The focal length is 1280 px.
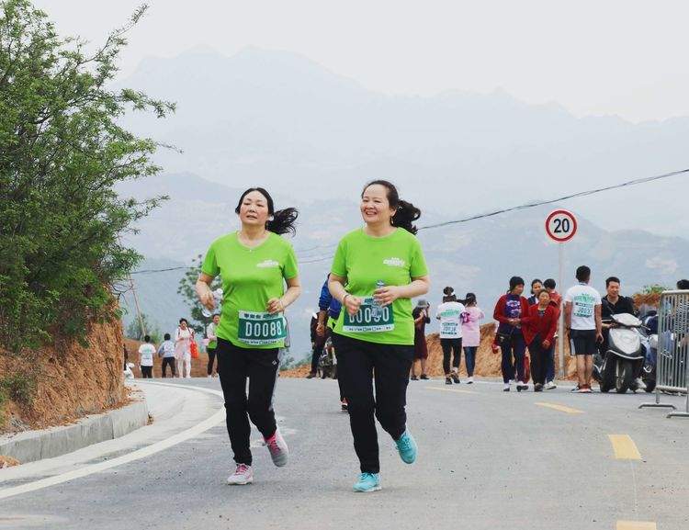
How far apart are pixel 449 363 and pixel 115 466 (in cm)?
1506

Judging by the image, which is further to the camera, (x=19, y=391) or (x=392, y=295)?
(x=19, y=391)

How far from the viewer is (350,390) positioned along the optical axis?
7852mm

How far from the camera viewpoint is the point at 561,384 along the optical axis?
78.6ft

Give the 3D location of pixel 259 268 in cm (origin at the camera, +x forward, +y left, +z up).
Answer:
(816, 54, -2)

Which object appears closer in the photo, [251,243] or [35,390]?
[251,243]

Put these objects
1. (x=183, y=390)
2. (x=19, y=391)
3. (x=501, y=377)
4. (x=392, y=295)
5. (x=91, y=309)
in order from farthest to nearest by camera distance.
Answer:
(x=501, y=377) → (x=183, y=390) → (x=91, y=309) → (x=19, y=391) → (x=392, y=295)

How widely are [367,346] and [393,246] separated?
2.08ft

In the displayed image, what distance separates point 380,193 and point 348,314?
783 mm

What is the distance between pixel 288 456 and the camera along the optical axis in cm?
906

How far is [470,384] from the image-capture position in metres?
24.0

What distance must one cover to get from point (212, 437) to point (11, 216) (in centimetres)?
269

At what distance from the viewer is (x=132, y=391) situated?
50.4 ft

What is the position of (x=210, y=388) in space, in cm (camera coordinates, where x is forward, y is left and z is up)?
(2306, 241, -222)

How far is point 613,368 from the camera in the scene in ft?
63.6

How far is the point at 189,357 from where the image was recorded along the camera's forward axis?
36938 mm

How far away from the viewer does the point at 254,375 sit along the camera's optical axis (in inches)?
324

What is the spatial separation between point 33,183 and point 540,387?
10934 millimetres

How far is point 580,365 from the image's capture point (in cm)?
1995

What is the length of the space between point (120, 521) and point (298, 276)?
2283 mm

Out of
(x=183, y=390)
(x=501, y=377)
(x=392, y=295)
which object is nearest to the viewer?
(x=392, y=295)

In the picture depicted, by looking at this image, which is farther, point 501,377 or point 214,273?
point 501,377

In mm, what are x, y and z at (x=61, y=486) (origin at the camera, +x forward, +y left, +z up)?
(8102, 1793, -1400)
